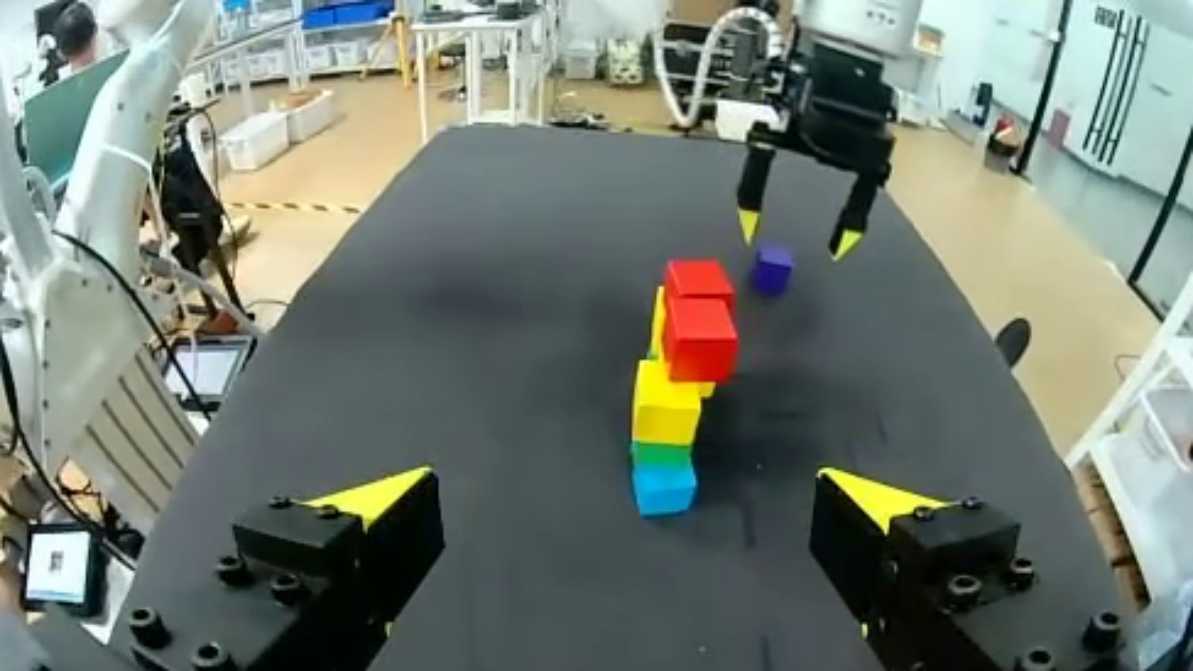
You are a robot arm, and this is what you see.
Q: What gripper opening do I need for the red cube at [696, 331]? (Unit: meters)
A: 0.033
